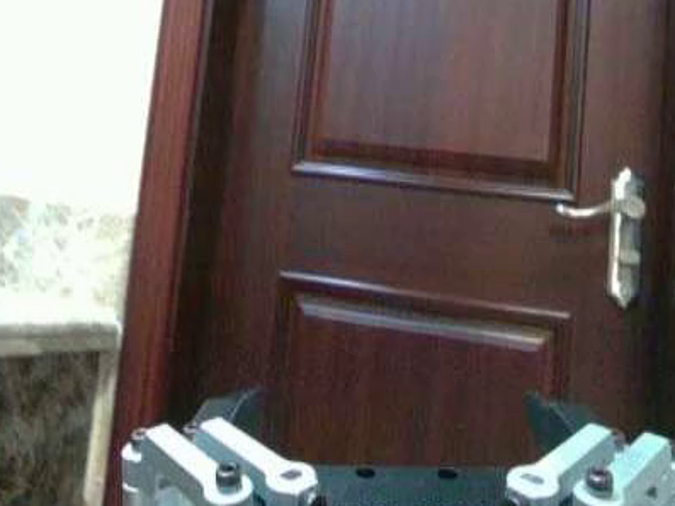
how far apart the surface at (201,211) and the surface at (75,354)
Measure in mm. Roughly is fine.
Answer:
229
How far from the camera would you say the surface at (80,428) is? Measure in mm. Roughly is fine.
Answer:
802
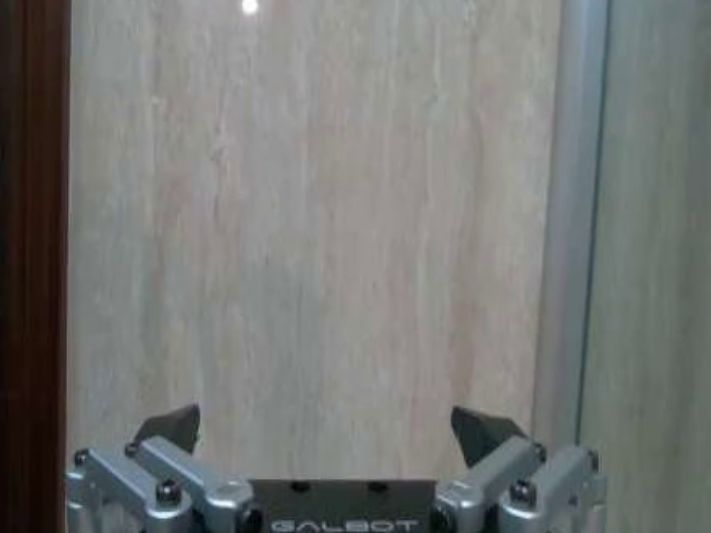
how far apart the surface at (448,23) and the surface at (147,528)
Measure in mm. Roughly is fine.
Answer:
525
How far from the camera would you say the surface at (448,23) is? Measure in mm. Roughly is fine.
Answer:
564
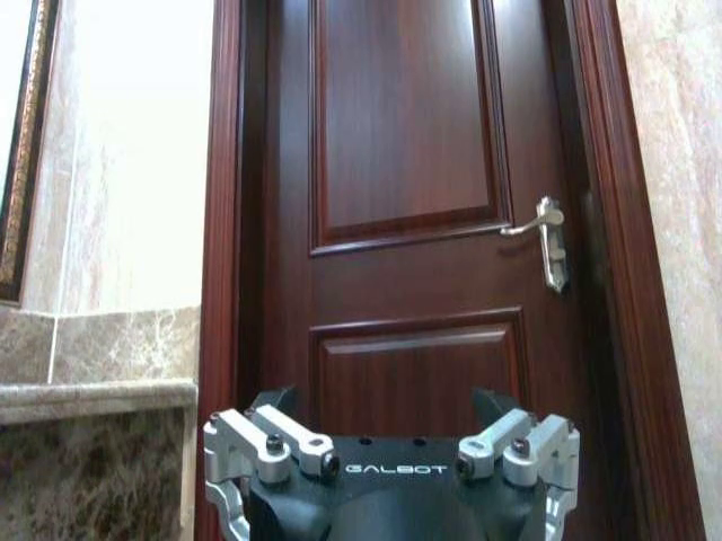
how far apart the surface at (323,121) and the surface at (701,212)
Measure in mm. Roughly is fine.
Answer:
752
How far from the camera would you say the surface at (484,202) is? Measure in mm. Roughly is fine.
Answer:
783
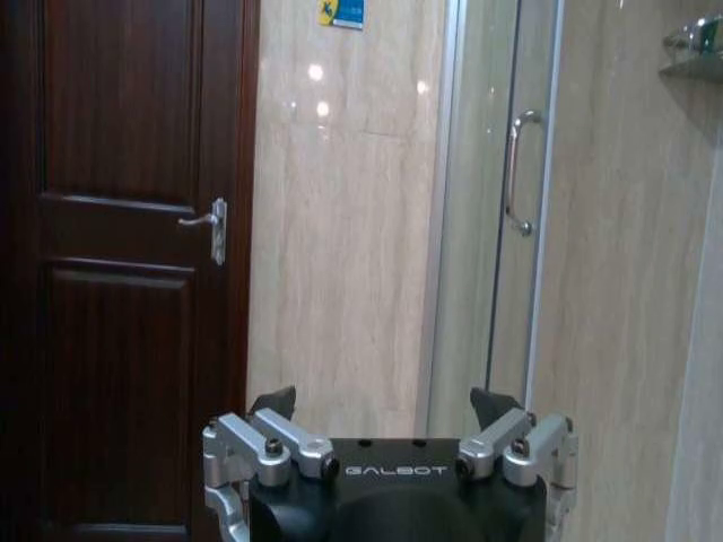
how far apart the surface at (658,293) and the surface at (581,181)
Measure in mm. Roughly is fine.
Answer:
393
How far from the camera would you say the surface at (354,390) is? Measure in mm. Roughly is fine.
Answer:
1091
